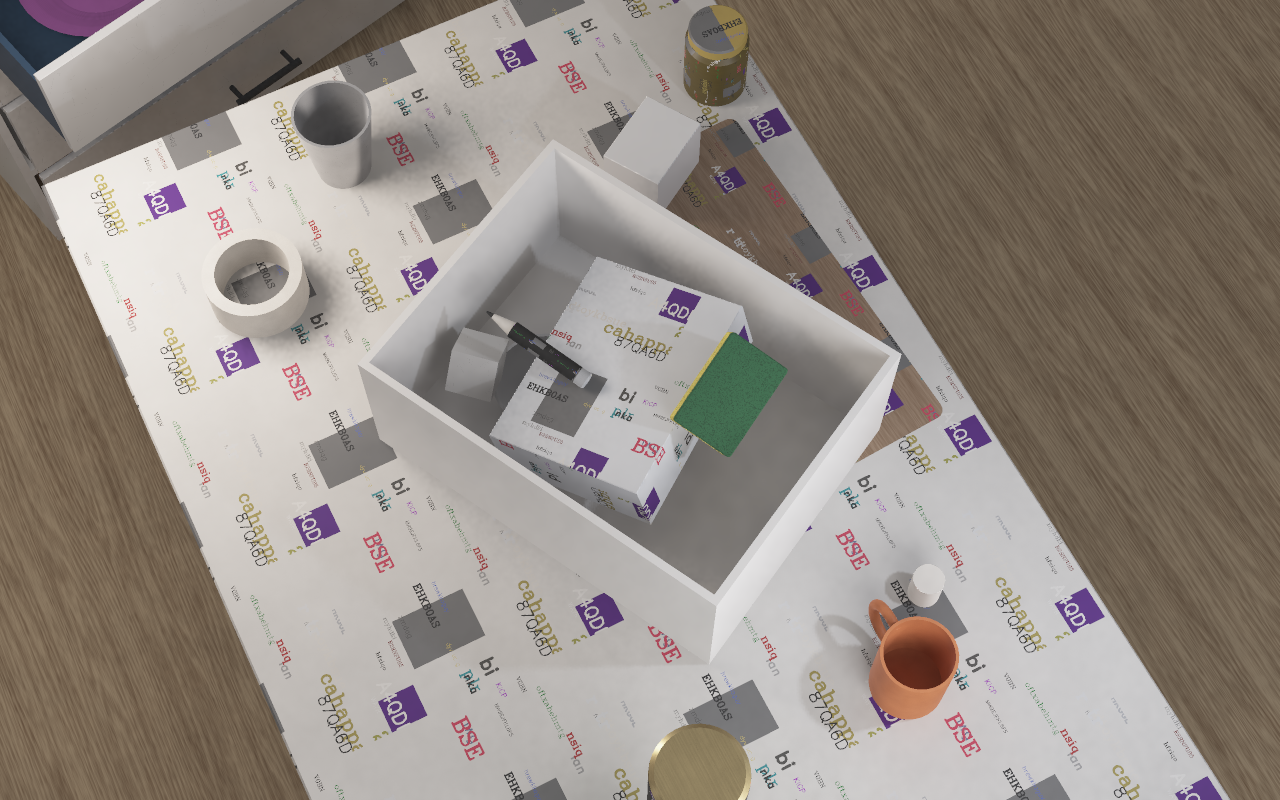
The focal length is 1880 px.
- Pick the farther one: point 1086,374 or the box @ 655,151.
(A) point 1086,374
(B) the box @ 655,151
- A
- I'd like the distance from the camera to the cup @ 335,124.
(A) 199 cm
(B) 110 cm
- A
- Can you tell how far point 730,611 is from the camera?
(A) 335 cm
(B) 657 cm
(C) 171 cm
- C
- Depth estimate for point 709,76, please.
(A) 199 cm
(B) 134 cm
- A
